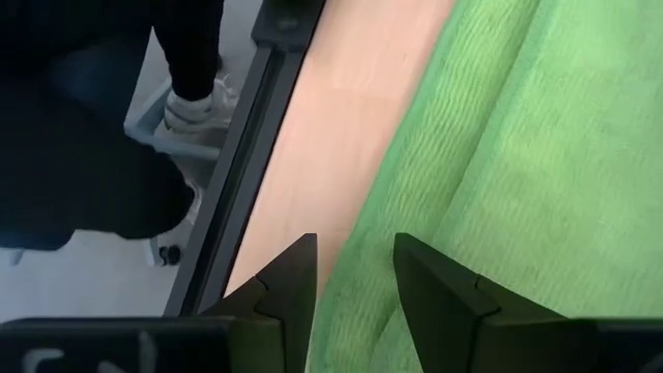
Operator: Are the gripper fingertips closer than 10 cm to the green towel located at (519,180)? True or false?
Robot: True
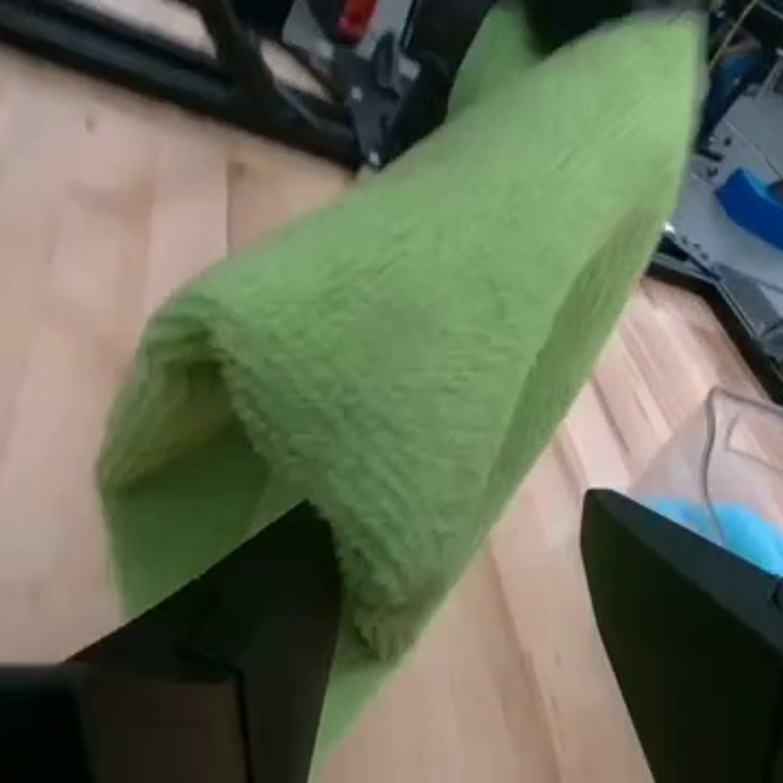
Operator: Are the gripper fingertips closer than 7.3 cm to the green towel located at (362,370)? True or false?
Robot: True
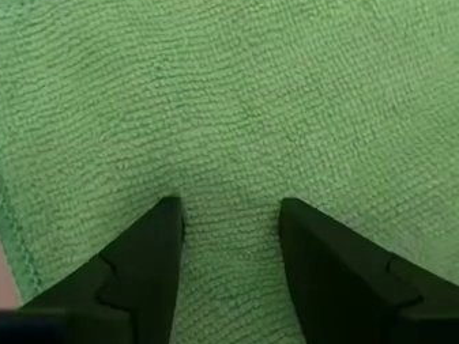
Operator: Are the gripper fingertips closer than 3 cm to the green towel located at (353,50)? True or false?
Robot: False
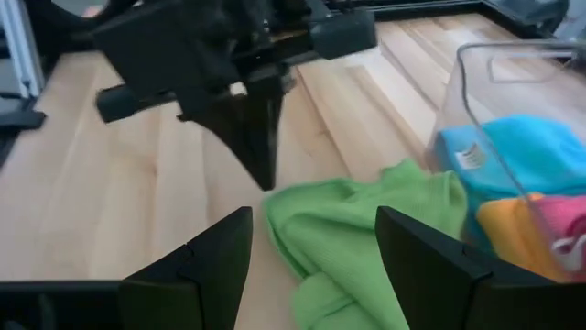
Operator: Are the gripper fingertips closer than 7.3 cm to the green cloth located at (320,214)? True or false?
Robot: False
